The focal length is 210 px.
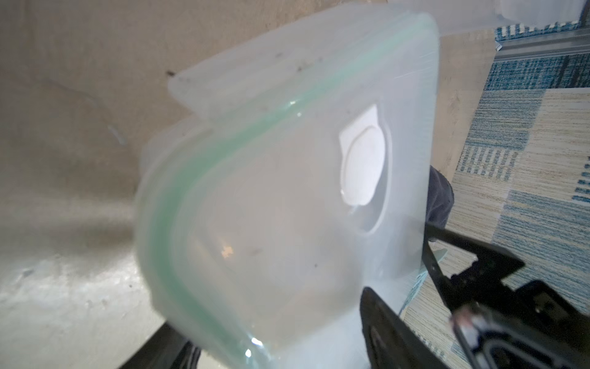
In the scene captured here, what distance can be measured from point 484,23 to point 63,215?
259 millimetres

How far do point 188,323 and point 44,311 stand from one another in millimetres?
56

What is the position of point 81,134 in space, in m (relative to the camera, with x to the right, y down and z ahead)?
(-0.078, -0.016, 0.079)

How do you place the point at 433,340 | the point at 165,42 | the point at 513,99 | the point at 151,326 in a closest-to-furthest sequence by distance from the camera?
the point at 165,42 < the point at 151,326 < the point at 513,99 < the point at 433,340

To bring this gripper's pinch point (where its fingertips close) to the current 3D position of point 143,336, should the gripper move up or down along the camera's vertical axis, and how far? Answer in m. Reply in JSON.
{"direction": "down", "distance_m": 0.030}

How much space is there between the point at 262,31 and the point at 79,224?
0.120m

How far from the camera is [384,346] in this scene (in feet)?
0.248

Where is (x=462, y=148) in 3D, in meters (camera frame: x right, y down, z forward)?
(0.424, -0.069, 0.495)

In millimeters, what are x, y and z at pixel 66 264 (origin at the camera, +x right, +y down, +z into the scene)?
(-91, 33, 86)

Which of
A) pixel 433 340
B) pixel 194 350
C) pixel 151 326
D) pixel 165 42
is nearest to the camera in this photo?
pixel 194 350

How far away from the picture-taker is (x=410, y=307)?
0.588 metres

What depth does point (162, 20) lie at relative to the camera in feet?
0.282

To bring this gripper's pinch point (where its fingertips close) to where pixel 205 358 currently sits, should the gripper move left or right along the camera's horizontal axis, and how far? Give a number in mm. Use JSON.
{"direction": "left", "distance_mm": 31}

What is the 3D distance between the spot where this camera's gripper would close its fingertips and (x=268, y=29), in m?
0.129

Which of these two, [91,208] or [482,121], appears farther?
[482,121]

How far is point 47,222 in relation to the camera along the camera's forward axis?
0.079m

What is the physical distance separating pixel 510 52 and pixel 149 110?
0.755m

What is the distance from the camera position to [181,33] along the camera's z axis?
0.091 metres

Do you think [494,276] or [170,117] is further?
[494,276]

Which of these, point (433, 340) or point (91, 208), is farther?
point (433, 340)

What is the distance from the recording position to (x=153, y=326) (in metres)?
0.115

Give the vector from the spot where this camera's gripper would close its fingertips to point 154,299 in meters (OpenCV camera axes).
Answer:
(-0.069, 0.009, 0.013)

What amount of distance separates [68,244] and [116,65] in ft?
0.233

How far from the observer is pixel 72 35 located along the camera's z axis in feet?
0.235

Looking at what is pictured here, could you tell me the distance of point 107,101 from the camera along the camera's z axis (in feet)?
0.267

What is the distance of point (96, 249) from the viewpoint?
0.298 feet

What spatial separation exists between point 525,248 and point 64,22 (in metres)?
0.752
